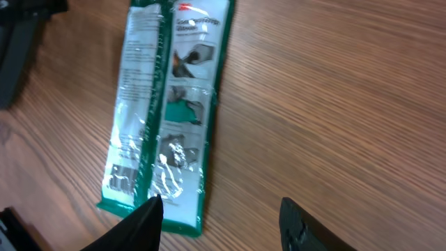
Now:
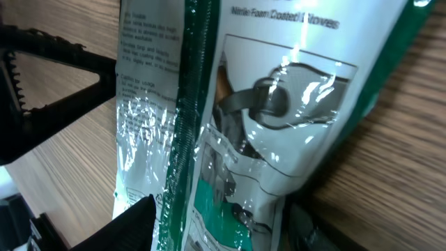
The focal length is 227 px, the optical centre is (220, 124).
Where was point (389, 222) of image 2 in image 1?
[313, 169]
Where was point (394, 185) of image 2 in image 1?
[315, 154]
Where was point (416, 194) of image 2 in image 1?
[322, 157]
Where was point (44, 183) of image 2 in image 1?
[31, 173]
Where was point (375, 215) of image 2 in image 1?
[308, 167]
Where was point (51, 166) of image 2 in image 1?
[53, 155]
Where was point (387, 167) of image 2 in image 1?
[313, 146]
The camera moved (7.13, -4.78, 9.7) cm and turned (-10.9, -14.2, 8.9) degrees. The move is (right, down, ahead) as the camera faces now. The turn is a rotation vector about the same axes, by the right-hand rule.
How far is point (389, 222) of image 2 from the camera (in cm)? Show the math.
Same point in image 1: (313, 169)
Lens distortion: small
Corrected for the turn = (313, 169) rotated by (10.9, 14.2, -8.9) degrees = (389, 107)
Parallax in y = 107 − 222 = -115 px
Pixels from centre = 107 − 124 = -17 px
Depth = (focal length × move down − pixels from centre × move ahead) ÷ parallax = (227 × (-4.78) − (-17) × 9.7) ÷ (-115) = (-1085.06 − (-164.9)) ÷ (-115) = -920.16 ÷ (-115) = 8.0 cm
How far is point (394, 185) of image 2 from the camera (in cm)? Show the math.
Same point in image 1: (315, 154)
Lens distortion: small
Corrected for the turn = (315, 154) rotated by (10.9, 14.2, -8.9) degrees = (391, 90)
Parallax in y = 90 − 185 = -95 px
Pixels from centre = 90 − 124 = -34 px
Depth = (focal length × move down − pixels from centre × move ahead) ÷ parallax = (227 × (-4.78) − (-34) × 9.7) ÷ (-95) = (-1085.06 − (-329.8)) ÷ (-95) = -755.26 ÷ (-95) = 8.0 cm
